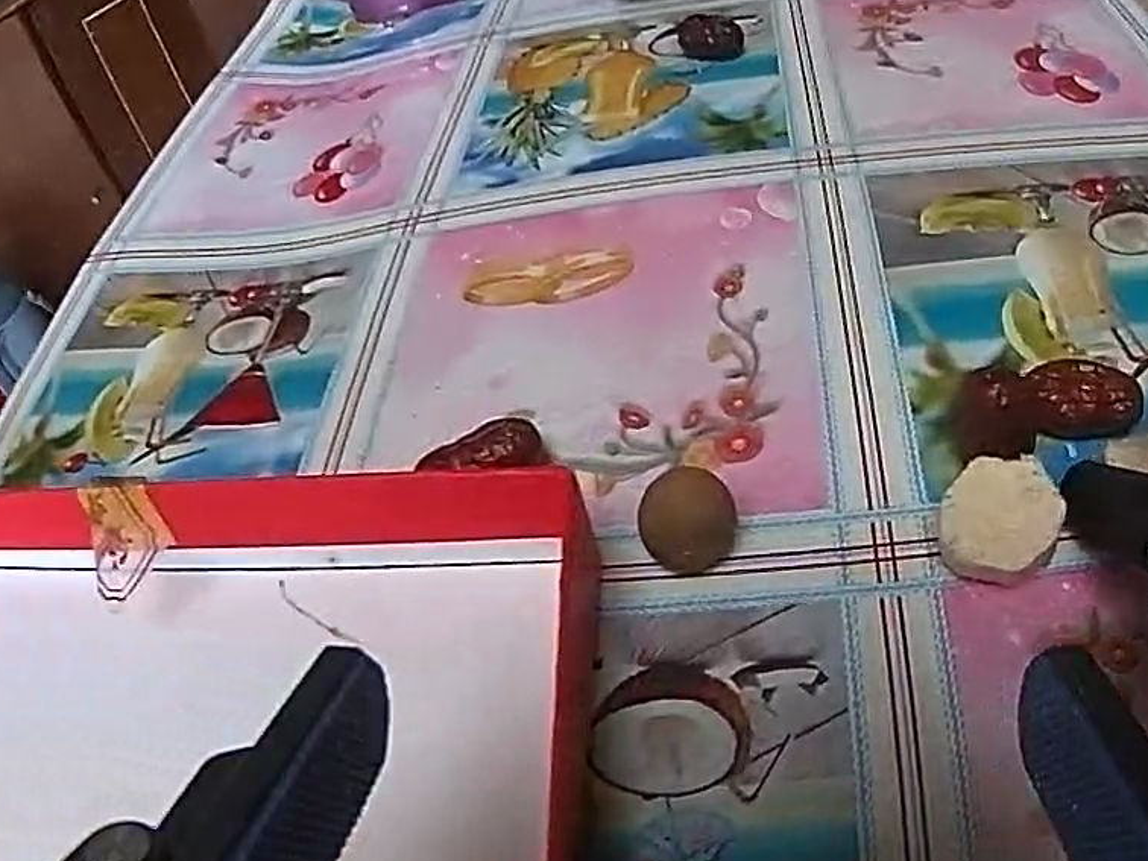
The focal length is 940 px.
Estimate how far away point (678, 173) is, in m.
0.31
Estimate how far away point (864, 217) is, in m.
0.28
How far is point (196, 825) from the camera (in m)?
0.07
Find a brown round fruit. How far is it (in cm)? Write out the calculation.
Location: (688, 512)
Edges: (687, 466), (687, 574)
Size in the image = 574 - 466 = 108 px
Real size ≈ 2.3 cm
Distance = focal length · real size / size in the image = 940 · 2.3 / 108 = 20.0 cm
